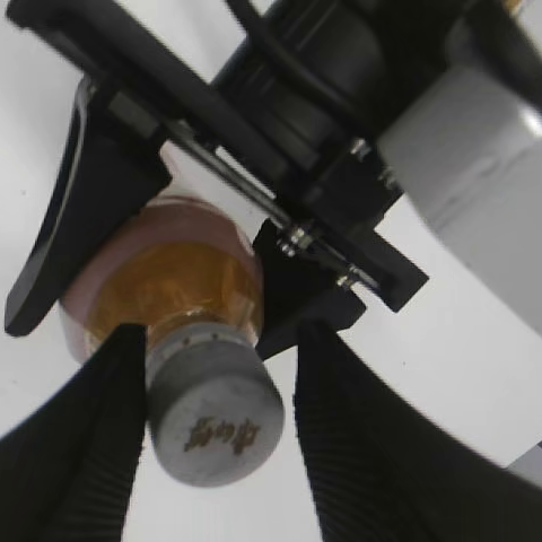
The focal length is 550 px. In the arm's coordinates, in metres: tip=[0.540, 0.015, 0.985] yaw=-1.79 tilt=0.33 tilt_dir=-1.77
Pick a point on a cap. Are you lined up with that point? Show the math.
Cap: pixel (213, 418)
Where the gripper would land: (225, 366)
Error right in the picture ≈ -0.006 m
Error up in the picture ≈ -0.003 m
Picture right, in the arm's axes = (cos(yaw), sin(yaw)) = (cos(-1.79), sin(-1.79)) = (-0.217, -0.976)
Picture up, in the arm's axes = (-sin(yaw), cos(yaw)) = (0.976, -0.217)
Move = error right * picture right + error up * picture up = -0.006 * (-0.217, -0.976) + (-0.003) * (0.976, -0.217) = (-0.002, 0.007) m
New position = tip + move = (0.540, 0.015) + (-0.002, 0.007) = (0.538, 0.022) m
Distance to move = sqrt((-0.002)^2 + 0.007^2) = 0.007 m
Lined up (within 0.02 m)? 0.007 < 0.02, so yes
